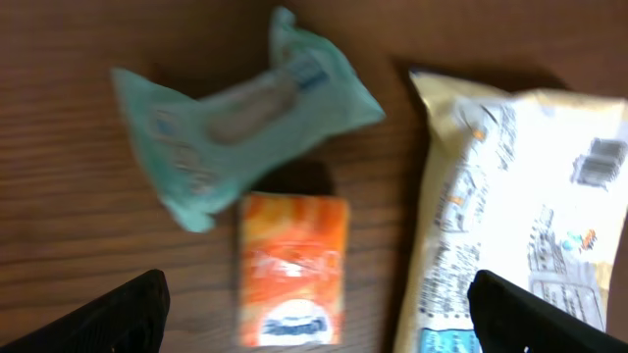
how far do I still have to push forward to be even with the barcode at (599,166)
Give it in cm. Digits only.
7.5
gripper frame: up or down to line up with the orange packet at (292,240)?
down
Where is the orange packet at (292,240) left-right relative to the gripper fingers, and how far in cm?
left: 1.0
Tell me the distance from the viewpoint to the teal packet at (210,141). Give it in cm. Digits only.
13.8
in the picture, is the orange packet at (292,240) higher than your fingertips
yes
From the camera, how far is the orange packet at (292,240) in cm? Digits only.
15.0
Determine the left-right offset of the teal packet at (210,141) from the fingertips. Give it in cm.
left: 4.5
